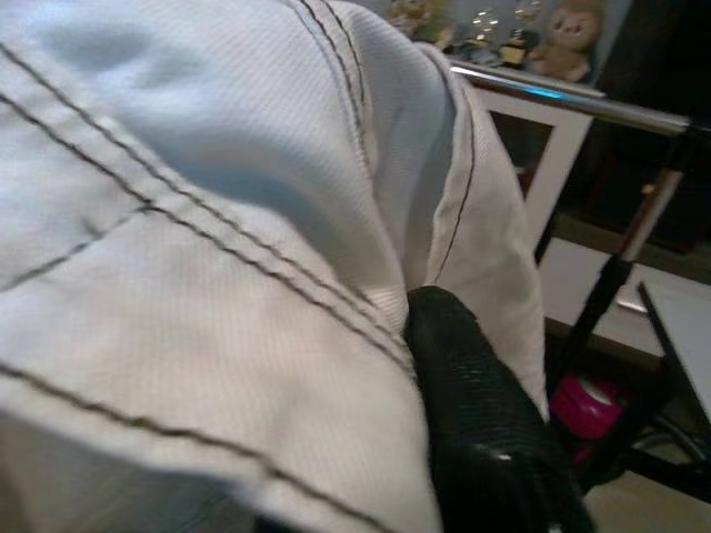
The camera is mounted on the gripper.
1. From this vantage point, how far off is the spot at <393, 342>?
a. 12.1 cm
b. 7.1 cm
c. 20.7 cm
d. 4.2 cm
b.
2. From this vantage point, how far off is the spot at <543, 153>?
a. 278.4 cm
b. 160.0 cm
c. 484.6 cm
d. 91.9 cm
d.
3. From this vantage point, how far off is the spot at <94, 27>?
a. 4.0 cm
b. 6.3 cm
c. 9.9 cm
b.
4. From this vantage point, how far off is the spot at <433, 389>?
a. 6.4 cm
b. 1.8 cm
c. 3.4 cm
a.
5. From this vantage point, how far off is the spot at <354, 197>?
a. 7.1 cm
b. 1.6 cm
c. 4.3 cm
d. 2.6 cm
a.
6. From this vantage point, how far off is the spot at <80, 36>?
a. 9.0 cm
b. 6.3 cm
b.
